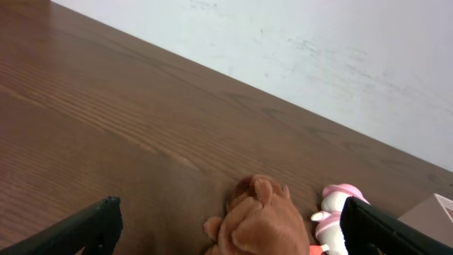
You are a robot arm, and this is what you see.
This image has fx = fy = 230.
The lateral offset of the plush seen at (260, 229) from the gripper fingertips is 0.026 m to the right.
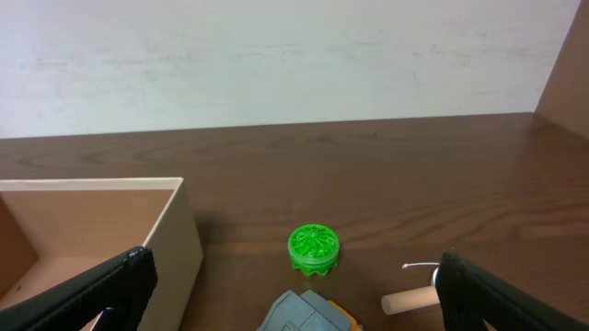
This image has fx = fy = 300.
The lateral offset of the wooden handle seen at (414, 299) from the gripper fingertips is 0.104 m to the right.
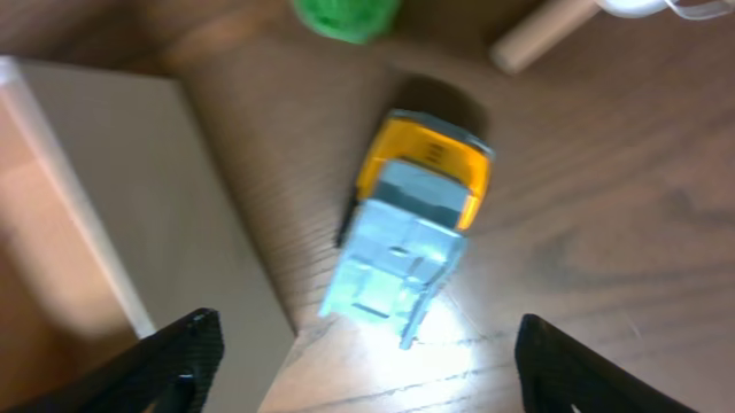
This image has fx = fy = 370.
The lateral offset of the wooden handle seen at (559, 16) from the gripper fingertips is 0.094 m to the right.
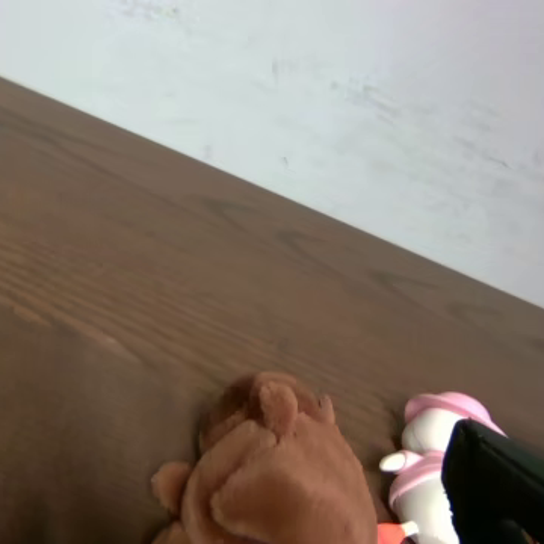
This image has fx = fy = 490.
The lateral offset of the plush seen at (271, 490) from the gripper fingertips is 0.026 m to the right.
